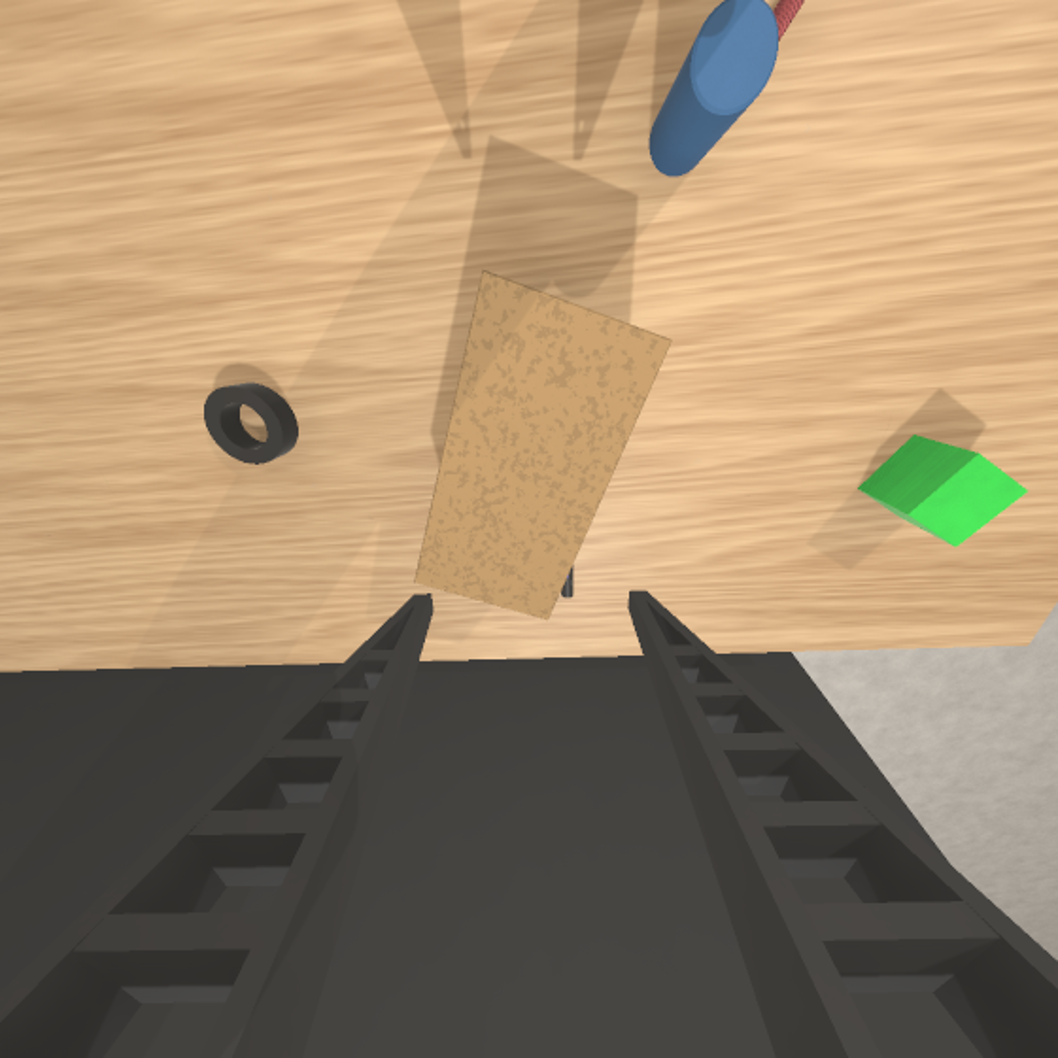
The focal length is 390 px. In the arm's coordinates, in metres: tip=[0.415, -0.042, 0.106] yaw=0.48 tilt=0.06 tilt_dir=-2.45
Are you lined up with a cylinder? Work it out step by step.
Cylinder: pixel (715, 84)
Spot straight below the gripper: (539, 469)
Gap right in the image ≈ 0.064 m
Gap up in the image ≈ 0.141 m
Image right, in the arm's axes = (cos(yaw), sin(yaw)) = (cos(0.48), sin(0.48)) = (0.887, 0.462)
Image up, in the arm's axes = (-sin(yaw), cos(yaw)) = (-0.462, 0.887)
Move = gap right × image right + gap up × image up = 0.064 × (0.887, 0.462) + 0.141 × (-0.462, 0.887) = (-0.008, 0.155) m
Goal = tip + move = (0.415, -0.042) + (-0.008, 0.155) = (0.407, 0.113) m
Distance to move = √((-0.008)² + 0.155²) = 0.155 m
Lined up (within 0.02 m)? 0.155 ≥ 0.02, so no
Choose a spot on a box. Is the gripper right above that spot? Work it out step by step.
Box: pixel (531, 443)
Spot straight below the gripper: (539, 469)
Gap right in the image ≈ -0.004 m
Gap up in the image ≈ 0.013 m
Image right, in the arm's axes = (cos(yaw), sin(yaw)) = (cos(0.48), sin(0.48)) = (0.887, 0.462)
Image up, in the arm's axes = (-sin(yaw), cos(yaw)) = (-0.462, 0.887)
Move = gap right × image right + gap up × image up = -0.004 × (0.887, 0.462) + 0.013 × (-0.462, 0.887) = (-0.010, 0.010) m
Goal = tip + move = (0.415, -0.042) + (-0.010, 0.010) = (0.405, -0.032) m
Distance to move = √((-0.010)² + 0.010²) = 0.014 m
Lined up (within 0.02 m)? 0.014 < 0.02, so yes
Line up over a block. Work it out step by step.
Block: pixel (941, 488)
Spot straight below the gripper: (539, 469)
Gap right in the image ≈ 0.243 m
Gap up in the image ≈ -0.029 m
Image right, in the arm's axes = (cos(yaw), sin(yaw)) = (cos(0.48), sin(0.48)) = (0.887, 0.462)
Image up, in the arm's axes = (-sin(yaw), cos(yaw)) = (-0.462, 0.887)
Move = gap right × image right + gap up × image up = 0.243 × (0.887, 0.462) + (-0.029) × (-0.462, 0.887) = (0.229, 0.087) m
Goal = tip + move = (0.415, -0.042) + (0.229, 0.087) = (0.644, 0.045) m
Distance to move = √(0.229² + 0.087²) = 0.245 m
Lined up before the move (within 0.02 m)? 0.245 ≥ 0.02, so no
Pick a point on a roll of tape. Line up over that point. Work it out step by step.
Roll of tape: pixel (235, 431)
Spot straight below the gripper: (539, 469)
Gap right in the image ≈ -0.222 m
Gap up in the image ≈ -0.002 m
Image right, in the arm's axes = (cos(yaw), sin(yaw)) = (cos(0.48), sin(0.48)) = (0.887, 0.462)
Image up, in the arm's axes = (-sin(yaw), cos(yaw)) = (-0.462, 0.887)
Move = gap right × image right + gap up × image up = -0.222 × (0.887, 0.462) + (-0.002) × (-0.462, 0.887) = (-0.196, -0.104) m
Goal = tip + move = (0.415, -0.042) + (-0.196, -0.104) = (0.219, -0.146) m
Distance to move = √((-0.196)² + (-0.104)²) = 0.222 m
Lined up before the move (within 0.02 m)? 0.222 ≥ 0.02, so no
